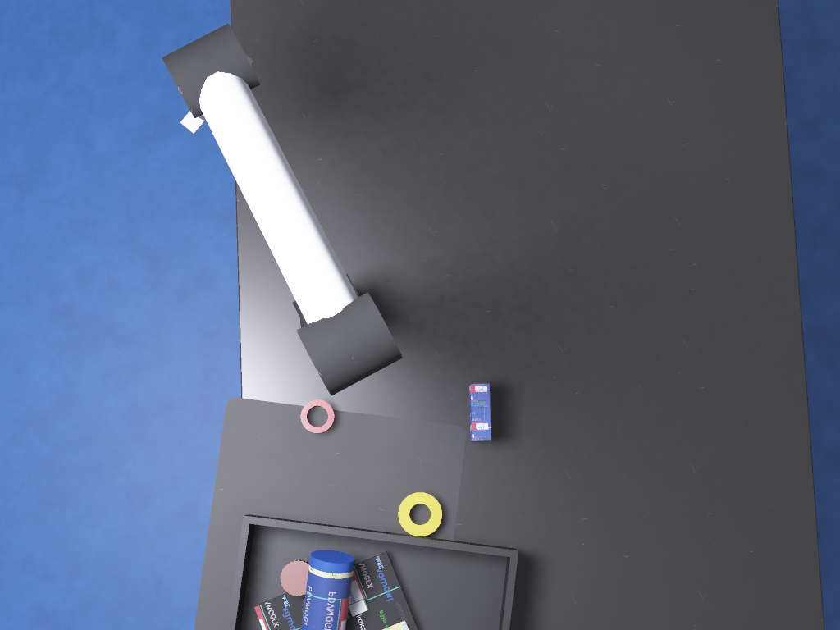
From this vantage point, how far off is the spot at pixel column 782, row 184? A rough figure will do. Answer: 2.2 metres
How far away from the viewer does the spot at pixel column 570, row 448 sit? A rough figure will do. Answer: 2.2 metres
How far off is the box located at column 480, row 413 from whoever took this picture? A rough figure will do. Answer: 2.1 metres
